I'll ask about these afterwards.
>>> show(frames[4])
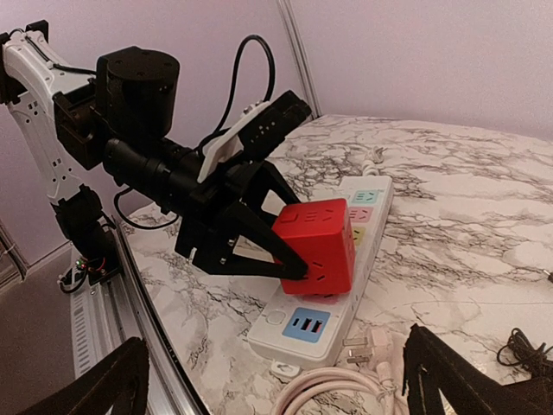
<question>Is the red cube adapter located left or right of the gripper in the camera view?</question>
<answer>right</answer>
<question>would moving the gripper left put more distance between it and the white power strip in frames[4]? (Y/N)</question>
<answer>Y</answer>
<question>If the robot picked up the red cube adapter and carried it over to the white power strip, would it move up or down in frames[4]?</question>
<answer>down</answer>
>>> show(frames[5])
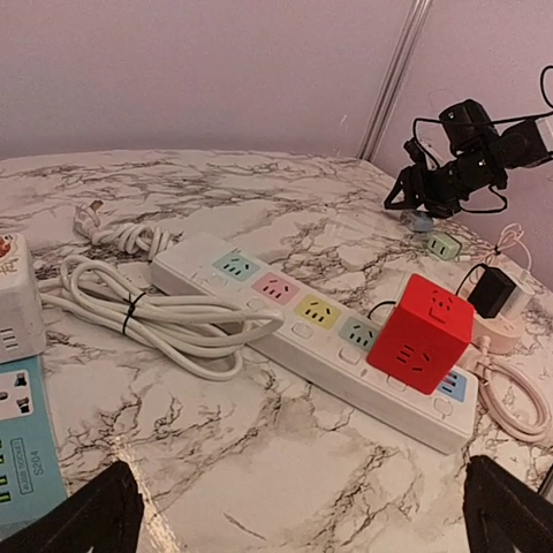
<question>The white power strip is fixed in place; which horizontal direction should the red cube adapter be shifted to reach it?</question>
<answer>left</answer>
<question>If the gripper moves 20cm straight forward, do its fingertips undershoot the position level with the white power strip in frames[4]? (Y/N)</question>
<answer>N</answer>
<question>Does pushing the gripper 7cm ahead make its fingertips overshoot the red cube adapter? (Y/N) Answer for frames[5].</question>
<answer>N</answer>
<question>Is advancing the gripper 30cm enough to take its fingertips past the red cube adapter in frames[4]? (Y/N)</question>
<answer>Y</answer>
